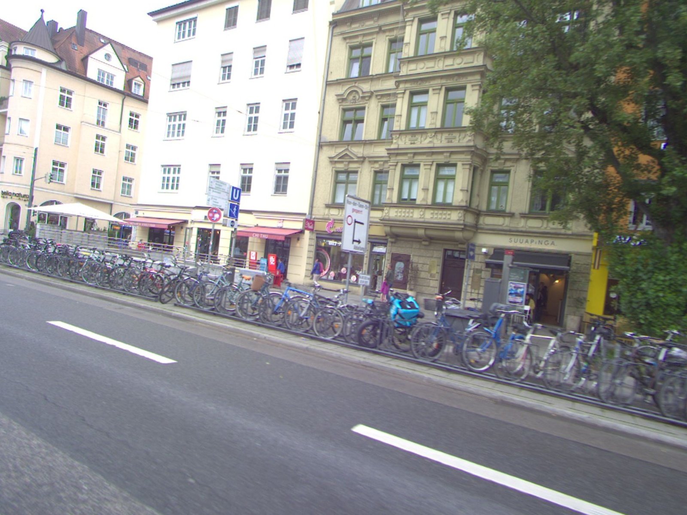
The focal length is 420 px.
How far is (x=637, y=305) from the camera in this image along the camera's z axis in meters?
10.2

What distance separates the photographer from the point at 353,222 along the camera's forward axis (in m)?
12.8

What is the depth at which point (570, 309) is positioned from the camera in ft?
57.5

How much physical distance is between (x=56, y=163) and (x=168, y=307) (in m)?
48.9

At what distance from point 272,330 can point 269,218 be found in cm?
1700

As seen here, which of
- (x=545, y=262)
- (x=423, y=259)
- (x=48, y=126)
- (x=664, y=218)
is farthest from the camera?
(x=48, y=126)

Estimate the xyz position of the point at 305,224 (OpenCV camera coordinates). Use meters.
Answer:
(-2.06, -1.72, 22.77)

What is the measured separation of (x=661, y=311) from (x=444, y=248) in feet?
35.3

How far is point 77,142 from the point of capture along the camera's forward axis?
149 feet

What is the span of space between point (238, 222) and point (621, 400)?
73.4 feet

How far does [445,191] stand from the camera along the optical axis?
1939 centimetres

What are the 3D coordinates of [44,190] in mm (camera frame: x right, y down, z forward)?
(-31434, -6755, 43431)

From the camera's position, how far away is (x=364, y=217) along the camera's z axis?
13252mm

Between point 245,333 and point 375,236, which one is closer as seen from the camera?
point 245,333

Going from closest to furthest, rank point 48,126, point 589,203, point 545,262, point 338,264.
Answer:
1. point 589,203
2. point 545,262
3. point 338,264
4. point 48,126

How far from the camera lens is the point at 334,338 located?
8.63 meters

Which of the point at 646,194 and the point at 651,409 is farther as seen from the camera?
the point at 646,194

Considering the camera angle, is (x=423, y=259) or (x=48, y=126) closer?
(x=423, y=259)

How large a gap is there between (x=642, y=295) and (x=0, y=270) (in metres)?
19.2

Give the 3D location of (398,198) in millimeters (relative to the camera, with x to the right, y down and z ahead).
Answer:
(2566, -2675, 20266)

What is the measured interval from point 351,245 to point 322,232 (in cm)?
1080

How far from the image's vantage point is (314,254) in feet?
77.6

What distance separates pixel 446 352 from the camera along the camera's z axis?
7.65m
